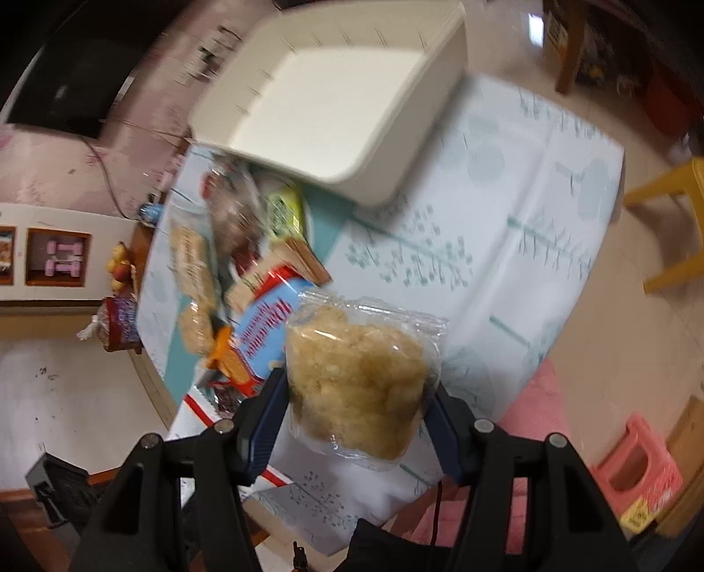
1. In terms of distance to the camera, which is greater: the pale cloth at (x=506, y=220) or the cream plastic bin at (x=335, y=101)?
The cream plastic bin
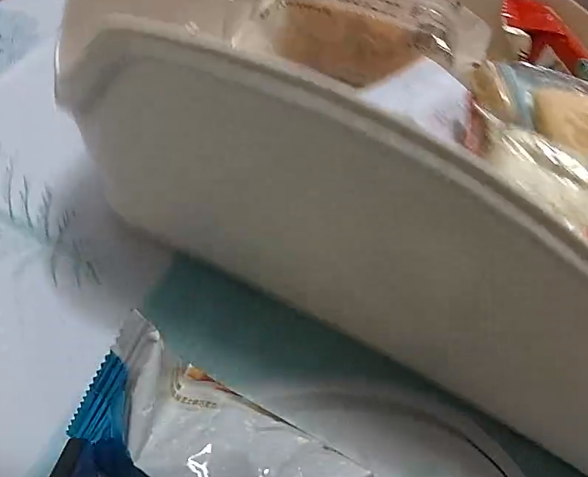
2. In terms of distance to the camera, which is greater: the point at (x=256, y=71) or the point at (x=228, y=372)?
The point at (x=228, y=372)
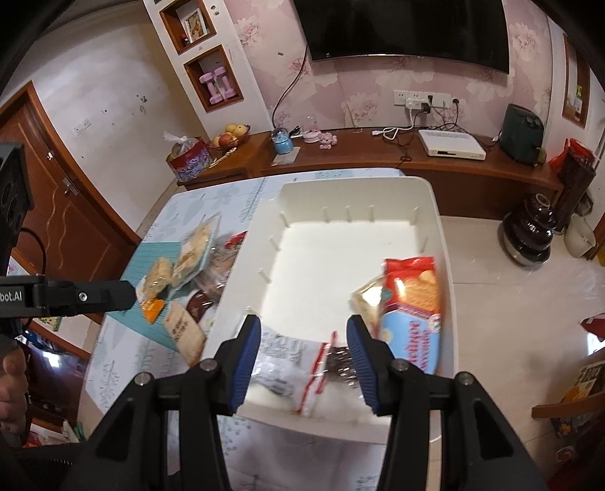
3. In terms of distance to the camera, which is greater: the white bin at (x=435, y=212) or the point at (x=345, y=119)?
The point at (x=345, y=119)
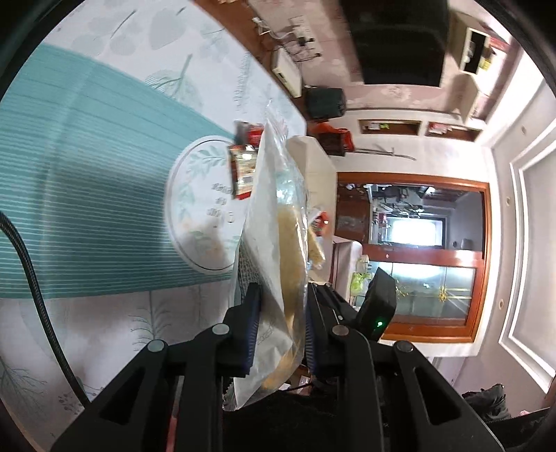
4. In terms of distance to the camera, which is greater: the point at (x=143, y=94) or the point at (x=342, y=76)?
The point at (x=342, y=76)
